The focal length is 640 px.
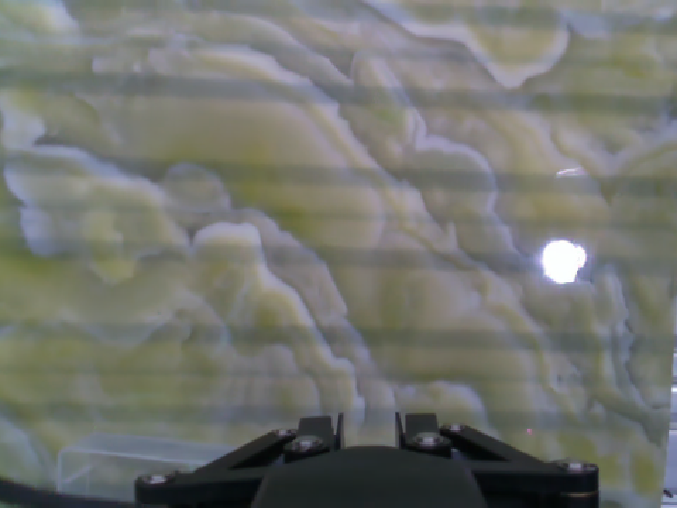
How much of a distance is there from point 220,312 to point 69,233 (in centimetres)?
8.1

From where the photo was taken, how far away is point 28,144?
1.029 feet

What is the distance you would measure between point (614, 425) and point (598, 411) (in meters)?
0.011

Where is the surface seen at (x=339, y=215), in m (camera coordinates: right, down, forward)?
(0.000, -0.019, 0.313)

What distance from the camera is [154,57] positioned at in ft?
1.016

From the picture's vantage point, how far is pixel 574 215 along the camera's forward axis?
1.020 ft

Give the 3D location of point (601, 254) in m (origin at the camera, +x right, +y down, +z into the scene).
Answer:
(0.132, 0.000, 0.312)

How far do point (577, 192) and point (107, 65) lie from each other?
235mm

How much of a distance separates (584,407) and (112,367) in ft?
0.772

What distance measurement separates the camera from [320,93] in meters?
0.309

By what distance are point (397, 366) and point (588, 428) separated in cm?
10.3

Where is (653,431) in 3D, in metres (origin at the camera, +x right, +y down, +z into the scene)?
(0.160, 0.090, 0.317)

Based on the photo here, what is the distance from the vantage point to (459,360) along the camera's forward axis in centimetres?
31.6

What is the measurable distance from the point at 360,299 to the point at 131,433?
12.9 centimetres

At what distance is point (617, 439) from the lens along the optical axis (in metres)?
0.318

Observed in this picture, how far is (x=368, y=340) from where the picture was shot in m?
0.317

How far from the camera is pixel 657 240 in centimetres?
31.1

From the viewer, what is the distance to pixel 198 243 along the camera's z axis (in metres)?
0.315
